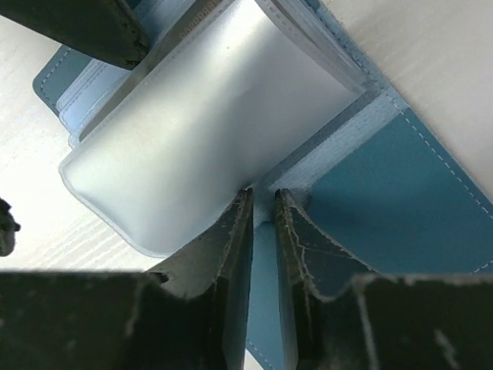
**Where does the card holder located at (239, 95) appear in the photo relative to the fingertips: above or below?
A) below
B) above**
B

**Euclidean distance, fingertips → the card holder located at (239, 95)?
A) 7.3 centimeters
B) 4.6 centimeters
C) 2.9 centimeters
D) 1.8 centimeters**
B

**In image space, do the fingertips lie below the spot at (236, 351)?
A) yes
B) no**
B

